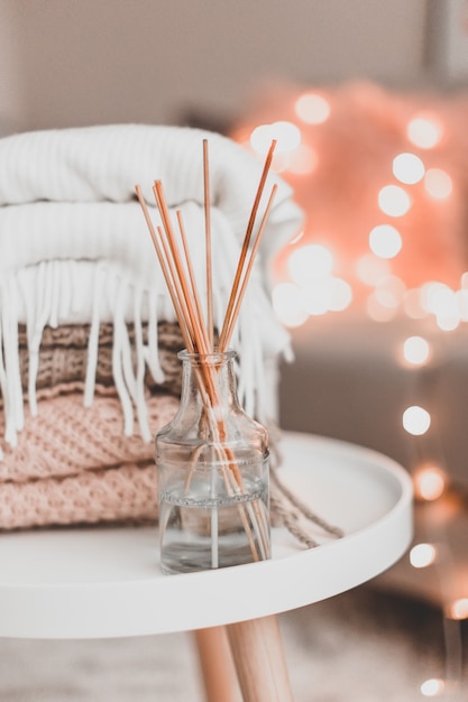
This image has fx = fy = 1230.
- How far does the reed diffuser extend at its longest in inches?
= 10.2
